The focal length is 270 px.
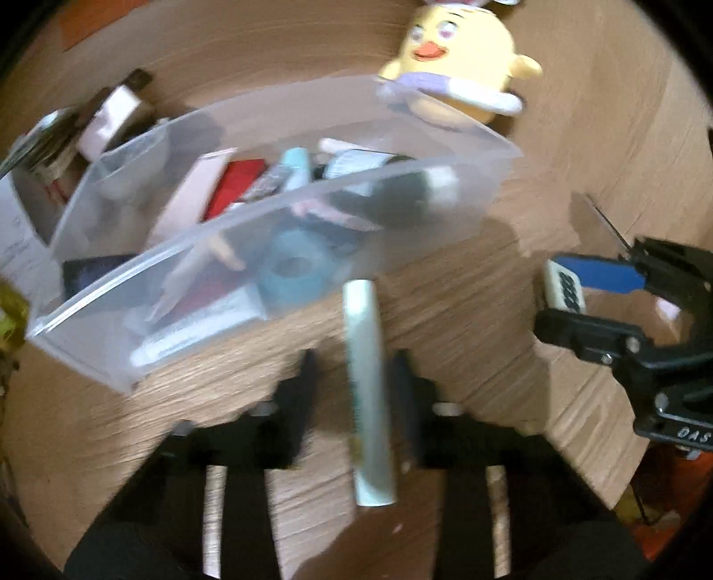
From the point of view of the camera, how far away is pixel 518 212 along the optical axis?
205mm

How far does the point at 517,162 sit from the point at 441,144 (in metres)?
0.163

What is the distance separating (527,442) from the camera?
0.059 meters

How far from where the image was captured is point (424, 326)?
0.144 m

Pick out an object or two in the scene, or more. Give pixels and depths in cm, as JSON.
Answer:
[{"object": "tube", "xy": [368, 393], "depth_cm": 11.3}]

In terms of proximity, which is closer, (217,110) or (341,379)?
(341,379)

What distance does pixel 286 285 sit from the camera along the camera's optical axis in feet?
0.408

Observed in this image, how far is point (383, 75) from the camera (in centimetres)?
29.3

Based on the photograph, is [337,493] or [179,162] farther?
[179,162]

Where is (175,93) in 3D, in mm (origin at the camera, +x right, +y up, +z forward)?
(-204, 222, 197)

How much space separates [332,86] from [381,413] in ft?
0.792

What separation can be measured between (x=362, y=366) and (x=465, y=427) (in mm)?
57

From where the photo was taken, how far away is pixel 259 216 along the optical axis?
0.082 metres

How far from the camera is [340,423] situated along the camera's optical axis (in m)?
0.115

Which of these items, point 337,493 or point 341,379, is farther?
point 341,379

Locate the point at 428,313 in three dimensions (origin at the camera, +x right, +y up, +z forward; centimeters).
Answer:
(4.0, -1.3, 14.8)

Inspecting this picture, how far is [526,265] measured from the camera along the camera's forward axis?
6.74 inches

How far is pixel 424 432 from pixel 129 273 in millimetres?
106
